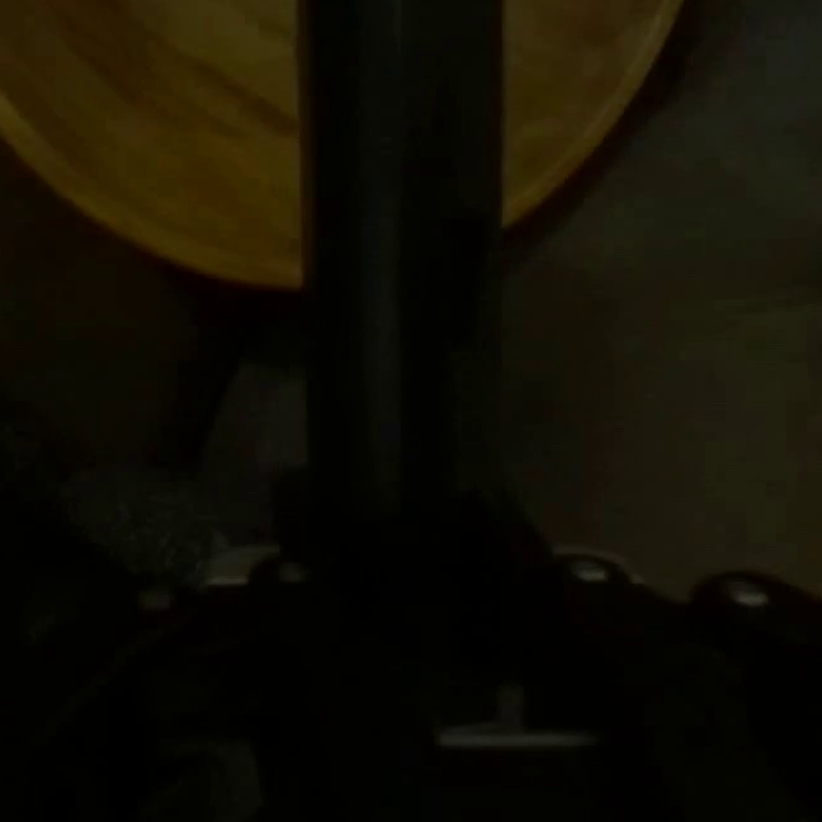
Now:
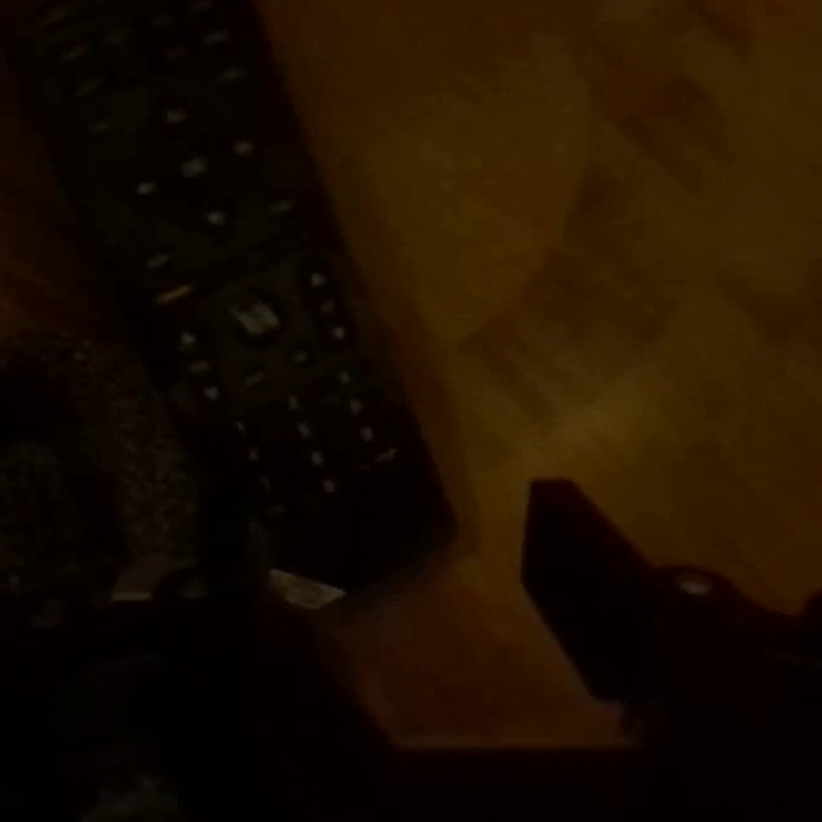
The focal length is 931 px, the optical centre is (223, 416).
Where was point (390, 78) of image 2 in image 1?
out of view
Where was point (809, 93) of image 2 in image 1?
out of view
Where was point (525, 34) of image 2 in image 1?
out of view
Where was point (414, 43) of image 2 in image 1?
out of view
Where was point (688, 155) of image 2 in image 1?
out of view
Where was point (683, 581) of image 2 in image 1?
on the gripper
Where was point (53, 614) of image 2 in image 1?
on the gripper
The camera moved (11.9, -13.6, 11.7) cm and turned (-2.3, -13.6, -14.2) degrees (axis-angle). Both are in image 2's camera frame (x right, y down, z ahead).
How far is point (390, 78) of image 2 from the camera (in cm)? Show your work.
Match in image 1: out of view, so can't triangulate
Depth: about 23.8 cm
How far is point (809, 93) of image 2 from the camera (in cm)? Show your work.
Match in image 1: out of view, so can't triangulate
Depth: about 19.9 cm
